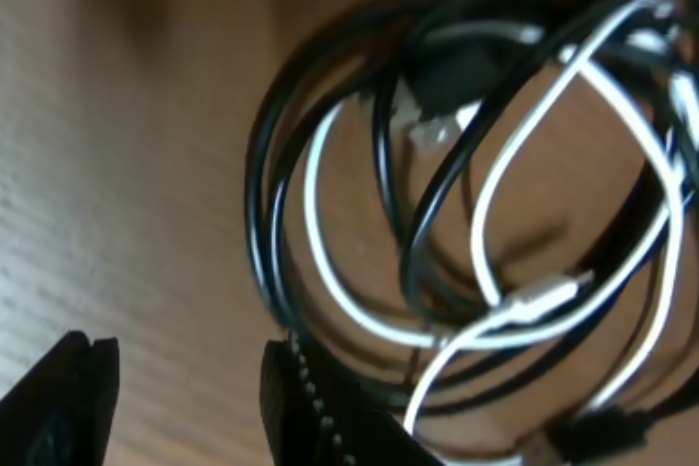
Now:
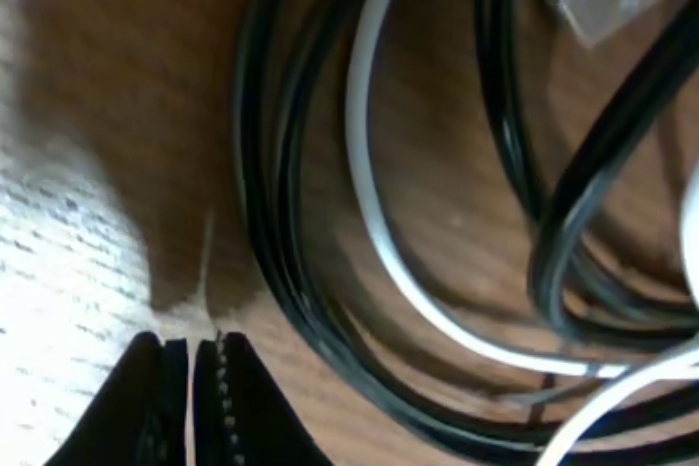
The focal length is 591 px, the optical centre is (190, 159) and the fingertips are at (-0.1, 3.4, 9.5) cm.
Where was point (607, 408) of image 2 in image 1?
[438, 369]
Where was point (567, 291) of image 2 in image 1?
[423, 293]
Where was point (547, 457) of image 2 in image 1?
[413, 399]
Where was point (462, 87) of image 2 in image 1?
[364, 173]
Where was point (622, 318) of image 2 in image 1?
[452, 310]
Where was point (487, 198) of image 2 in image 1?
[376, 234]
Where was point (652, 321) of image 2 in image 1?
[466, 312]
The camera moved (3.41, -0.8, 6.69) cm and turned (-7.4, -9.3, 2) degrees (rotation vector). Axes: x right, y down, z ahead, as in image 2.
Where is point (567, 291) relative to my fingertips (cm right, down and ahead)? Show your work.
Same point in image 1: (423, 293)
Lens distortion: small
Corrected for the turn = (423, 293) rotated by (7.4, 9.3, -2) degrees = (540, 212)
Parallax in y = 212 − 291 = -79 px
Pixels from centre = 212 − 159 = 53 px
Depth = (focal length × move down − pixels from centre × move ahead) / parallax = (591 × (-0.8) − 53 × 6.69) / (-79) = (-472.8 − 354.57) / (-79) = -827.37 / (-79) = 10.5 cm
Right of the camera = (x − centre x) × depth / focal length = (567 − 190) × 10.5 / 591 = 6.7 cm
Down from the camera = (y − centre y) × depth / focal length = (291 − 159) × 10.5 / 591 = 2.3 cm
From the fingertips = (right, down, depth) − fingertips = (6.7, 2.3, 10.5) − (-0.1, 3.4, 9.5) = (6.8, -1.1, 1.0) cm
If I closed now, would that point be between the fingertips? no
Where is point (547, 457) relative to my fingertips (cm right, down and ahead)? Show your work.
Same point in image 1: (413, 399)
Lens distortion: small
Corrected for the turn = (413, 399) rotated by (7.4, 9.3, -2) degrees = (525, 319)
Parallax in y = 319 − 457 = -138 px
Pixels from centre = 319 − 159 = 160 px
Depth = (focal length × move down − pixels from centre × move ahead) / parallax = (591 × (-0.8) − 160 × 6.69) / (-138) = (-472.8 − 1070.4) / (-138) = -1543.2 / (-138) = 11.2 cm
Right of the camera = (x − centre x) × depth / focal length = (547 − 190) × 11.2 / 591 = 6.8 cm
Down from the camera = (y − centre y) × depth / focal length = (457 − 159) × 11.2 / 591 = 5.6 cm
From the fingertips = (right, down, depth) − fingertips = (6.8, 5.6, 11.2) − (-0.1, 3.4, 9.5) = (6.9, 2.2, 1.7) cm
If I closed now, would that point be between the fingertips? no
